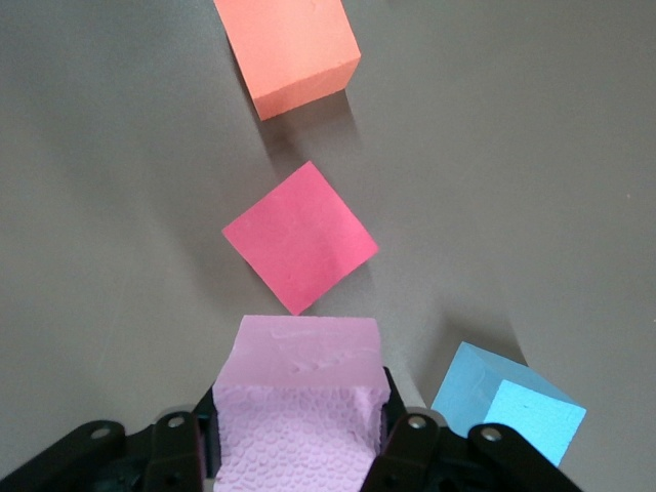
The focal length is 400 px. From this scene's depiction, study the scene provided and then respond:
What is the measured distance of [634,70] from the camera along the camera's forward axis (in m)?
0.28

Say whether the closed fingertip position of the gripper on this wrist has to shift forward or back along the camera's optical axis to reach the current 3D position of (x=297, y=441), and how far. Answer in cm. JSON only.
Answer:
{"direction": "back", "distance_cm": 4.1}

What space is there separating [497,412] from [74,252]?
0.931 ft

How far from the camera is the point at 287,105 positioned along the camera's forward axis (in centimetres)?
24.0

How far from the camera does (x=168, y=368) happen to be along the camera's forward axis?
0.896 ft

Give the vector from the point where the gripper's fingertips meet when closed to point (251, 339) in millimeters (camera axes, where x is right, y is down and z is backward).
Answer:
(-19, -30, 20)

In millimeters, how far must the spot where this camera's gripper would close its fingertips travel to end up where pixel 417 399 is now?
157

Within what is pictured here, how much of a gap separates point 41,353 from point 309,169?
0.22m

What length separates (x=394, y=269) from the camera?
278 mm

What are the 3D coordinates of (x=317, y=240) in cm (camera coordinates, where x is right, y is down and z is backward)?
(-0.7, -0.5, -21.1)

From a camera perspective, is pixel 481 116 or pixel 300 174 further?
pixel 481 116

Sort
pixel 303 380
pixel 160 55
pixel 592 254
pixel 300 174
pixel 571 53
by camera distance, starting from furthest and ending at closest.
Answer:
pixel 592 254 → pixel 571 53 → pixel 160 55 → pixel 300 174 → pixel 303 380

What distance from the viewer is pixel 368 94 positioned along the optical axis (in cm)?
26.1

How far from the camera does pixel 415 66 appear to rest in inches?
10.29

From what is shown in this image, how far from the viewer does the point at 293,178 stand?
20.6cm

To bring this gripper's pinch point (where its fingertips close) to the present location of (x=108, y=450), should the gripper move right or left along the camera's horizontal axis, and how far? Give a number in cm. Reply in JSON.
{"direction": "left", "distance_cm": 4.8}

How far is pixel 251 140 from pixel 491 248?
0.597ft

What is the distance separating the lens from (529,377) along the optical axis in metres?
0.27

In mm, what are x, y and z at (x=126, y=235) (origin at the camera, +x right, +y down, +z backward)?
(-134, -10, -259)

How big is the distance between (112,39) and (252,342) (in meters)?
0.22

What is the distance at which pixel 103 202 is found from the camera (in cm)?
25.5

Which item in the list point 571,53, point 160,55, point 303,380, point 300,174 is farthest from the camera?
point 571,53

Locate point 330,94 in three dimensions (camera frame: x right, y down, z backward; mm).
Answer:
(0, -102, -259)

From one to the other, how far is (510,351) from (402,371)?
83 mm

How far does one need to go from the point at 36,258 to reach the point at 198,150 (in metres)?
0.13

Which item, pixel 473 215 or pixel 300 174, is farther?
pixel 473 215
